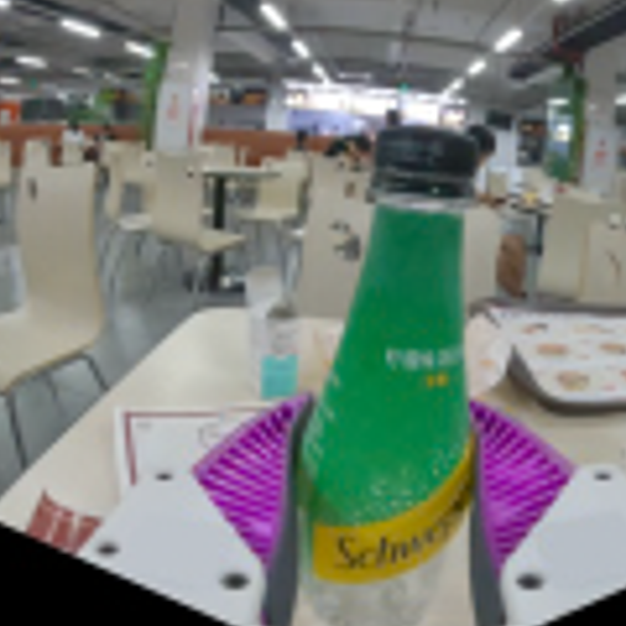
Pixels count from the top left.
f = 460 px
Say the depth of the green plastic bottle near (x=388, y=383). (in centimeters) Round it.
The camera is 10 centimeters from the green plastic bottle near (x=388, y=383).
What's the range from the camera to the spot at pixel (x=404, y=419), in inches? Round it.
Looks like 4 inches.
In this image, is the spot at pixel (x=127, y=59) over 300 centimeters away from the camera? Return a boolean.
true
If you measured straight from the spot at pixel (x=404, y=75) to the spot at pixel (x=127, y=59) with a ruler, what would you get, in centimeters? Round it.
Estimated: 497 centimeters.
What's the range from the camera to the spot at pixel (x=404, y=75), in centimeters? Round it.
About 668 centimeters.
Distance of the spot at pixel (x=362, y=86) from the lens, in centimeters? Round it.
About 677 centimeters from the camera.
